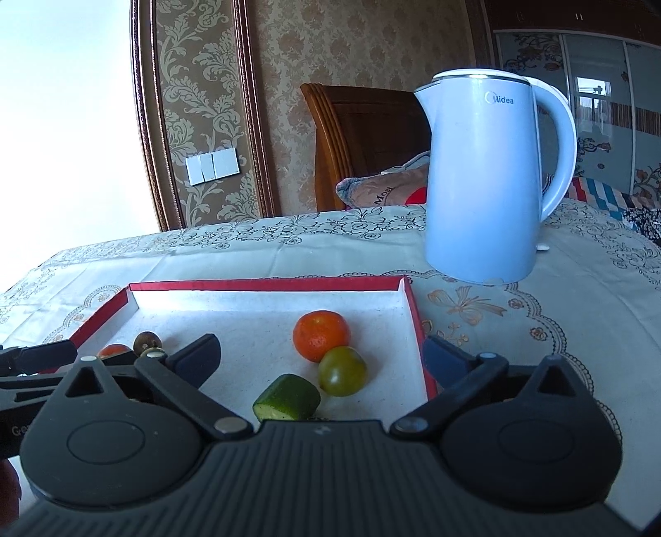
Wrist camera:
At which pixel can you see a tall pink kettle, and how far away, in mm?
Not in this picture
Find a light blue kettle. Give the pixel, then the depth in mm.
(488, 186), 280 millimetres
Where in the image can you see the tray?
(265, 285)
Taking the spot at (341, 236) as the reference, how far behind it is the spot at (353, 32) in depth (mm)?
716 millimetres
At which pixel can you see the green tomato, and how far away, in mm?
(343, 371), 190 millimetres
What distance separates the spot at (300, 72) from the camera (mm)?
1083 millimetres
